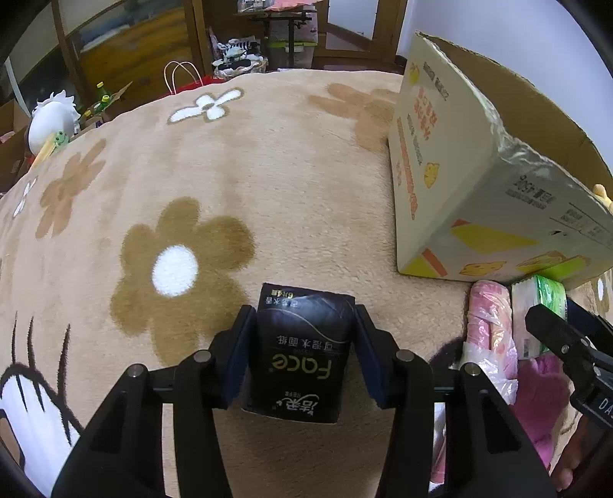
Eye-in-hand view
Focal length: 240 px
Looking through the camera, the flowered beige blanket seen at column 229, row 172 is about 173 mm away.
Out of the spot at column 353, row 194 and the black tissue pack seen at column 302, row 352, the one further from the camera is the spot at column 353, row 194.
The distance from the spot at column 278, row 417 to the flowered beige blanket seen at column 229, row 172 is 167 mm.
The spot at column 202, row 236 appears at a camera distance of 146 mm.
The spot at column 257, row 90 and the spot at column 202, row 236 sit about 209 mm from each other.
